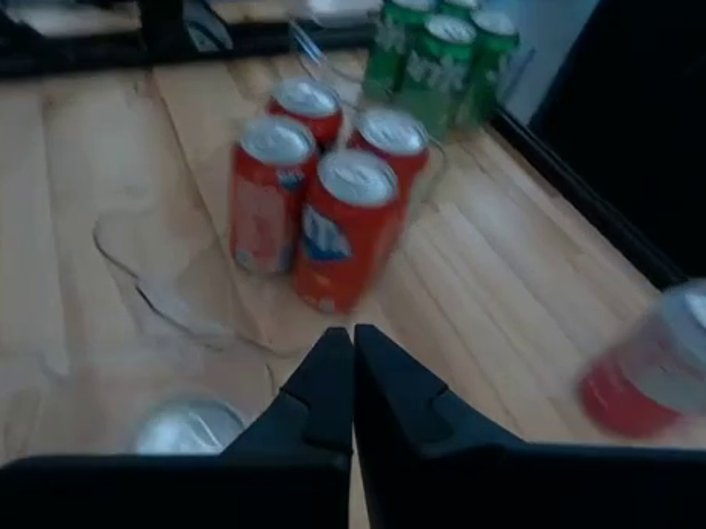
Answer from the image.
Towing the green can at (x=432, y=86) and the red can at (x=351, y=217) away from the lens together, is the red can at (x=351, y=217) the trailing one? Answer: Yes.
If an ultrasonic sensor beside the lens pinged both, which echo would return first: the red can at (x=351, y=217) or the green can at (x=432, y=86)? Answer: The red can.
